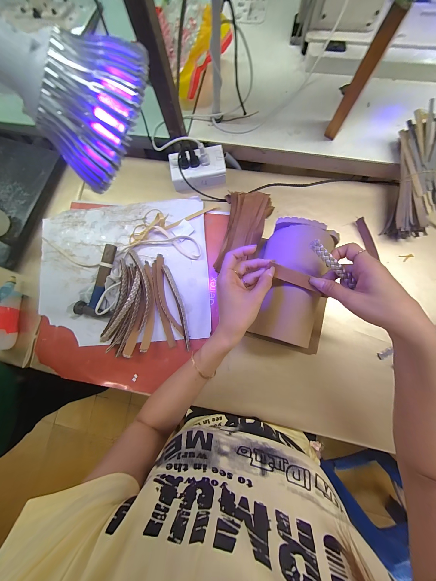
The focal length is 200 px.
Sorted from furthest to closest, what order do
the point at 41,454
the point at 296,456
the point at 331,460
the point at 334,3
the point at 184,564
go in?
the point at 41,454 > the point at 331,460 > the point at 334,3 > the point at 296,456 > the point at 184,564

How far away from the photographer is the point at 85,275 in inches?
17.66

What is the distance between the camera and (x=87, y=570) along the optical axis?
13.2 cm

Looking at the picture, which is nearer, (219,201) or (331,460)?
(219,201)

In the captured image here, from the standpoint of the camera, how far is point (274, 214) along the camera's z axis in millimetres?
447

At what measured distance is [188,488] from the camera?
0.19 m

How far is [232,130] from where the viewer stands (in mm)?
446

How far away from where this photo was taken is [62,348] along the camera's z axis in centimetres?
43.1

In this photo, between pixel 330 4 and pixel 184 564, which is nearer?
pixel 184 564

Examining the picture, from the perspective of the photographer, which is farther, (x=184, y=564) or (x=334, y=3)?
(x=334, y=3)

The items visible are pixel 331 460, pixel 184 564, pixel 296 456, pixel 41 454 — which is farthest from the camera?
pixel 41 454

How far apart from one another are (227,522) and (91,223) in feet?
1.82

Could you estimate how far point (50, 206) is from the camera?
48.7 cm

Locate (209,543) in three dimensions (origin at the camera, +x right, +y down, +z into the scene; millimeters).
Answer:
(-6, 190, 150)

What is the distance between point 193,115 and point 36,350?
0.64m

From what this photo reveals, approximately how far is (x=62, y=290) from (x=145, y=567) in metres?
0.47

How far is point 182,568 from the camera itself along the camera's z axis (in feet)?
0.45

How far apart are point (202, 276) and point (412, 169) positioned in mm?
450

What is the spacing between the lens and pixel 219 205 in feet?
1.50

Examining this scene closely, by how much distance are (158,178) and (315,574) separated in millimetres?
632

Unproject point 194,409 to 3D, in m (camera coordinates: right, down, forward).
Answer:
(-0.050, 0.260, 0.436)

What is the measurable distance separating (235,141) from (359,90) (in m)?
0.22

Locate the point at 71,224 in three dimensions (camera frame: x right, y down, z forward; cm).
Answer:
(-34.8, -15.7, 47.3)
